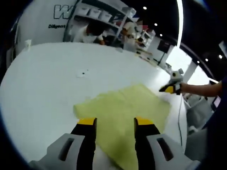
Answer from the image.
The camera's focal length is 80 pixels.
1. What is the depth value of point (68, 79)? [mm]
243 mm.
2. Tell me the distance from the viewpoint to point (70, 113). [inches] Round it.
6 in.
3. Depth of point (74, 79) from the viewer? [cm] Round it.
26 cm.
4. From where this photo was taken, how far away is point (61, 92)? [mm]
190 mm.
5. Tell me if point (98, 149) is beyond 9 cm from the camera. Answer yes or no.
Yes.
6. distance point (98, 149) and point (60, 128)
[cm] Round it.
10 cm.
